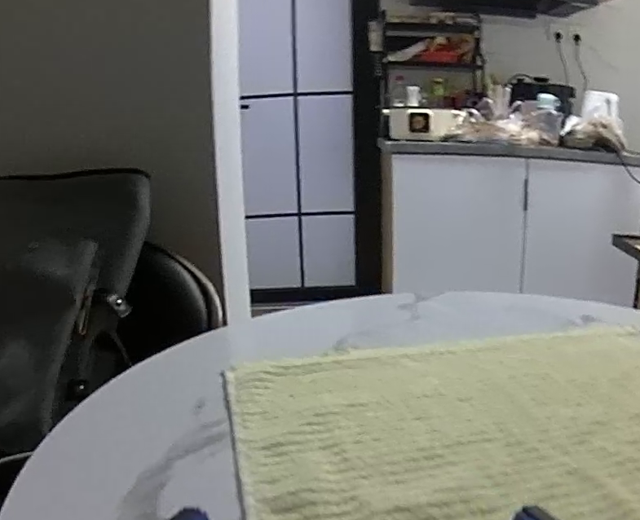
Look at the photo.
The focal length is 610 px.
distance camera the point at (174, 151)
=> Roughly 878 millimetres.
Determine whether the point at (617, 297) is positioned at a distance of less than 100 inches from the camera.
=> Yes.
